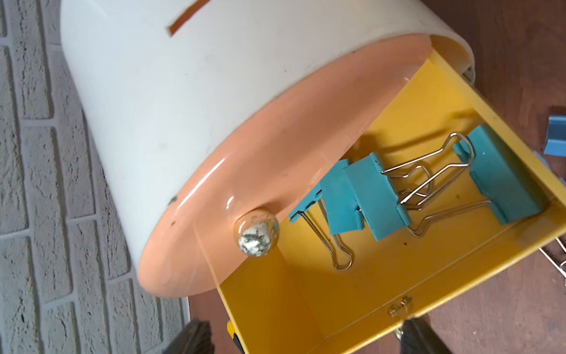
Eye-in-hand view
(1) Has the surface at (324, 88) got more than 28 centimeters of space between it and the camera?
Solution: no
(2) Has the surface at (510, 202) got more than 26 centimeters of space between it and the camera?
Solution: no
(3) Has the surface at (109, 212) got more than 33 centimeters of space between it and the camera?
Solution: yes
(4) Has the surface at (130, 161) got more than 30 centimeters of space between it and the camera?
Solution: no
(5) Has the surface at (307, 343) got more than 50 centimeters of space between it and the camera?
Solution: no
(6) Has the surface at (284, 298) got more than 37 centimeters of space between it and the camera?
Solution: no
